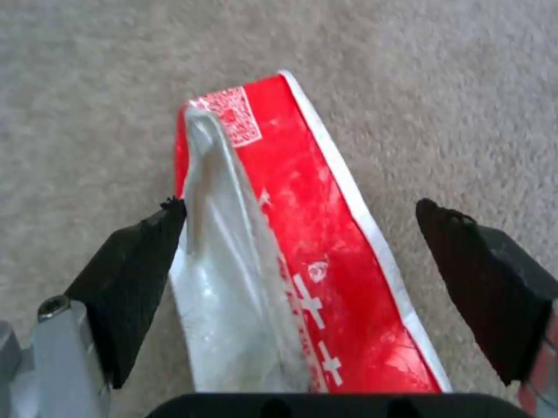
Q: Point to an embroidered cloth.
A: I can't see the embroidered cloth here.
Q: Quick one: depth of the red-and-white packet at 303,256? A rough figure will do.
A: About 125 mm from the camera.
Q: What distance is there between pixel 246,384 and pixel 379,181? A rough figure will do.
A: approx 110 mm
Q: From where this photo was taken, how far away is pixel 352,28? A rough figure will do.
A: Depth: 196 mm.
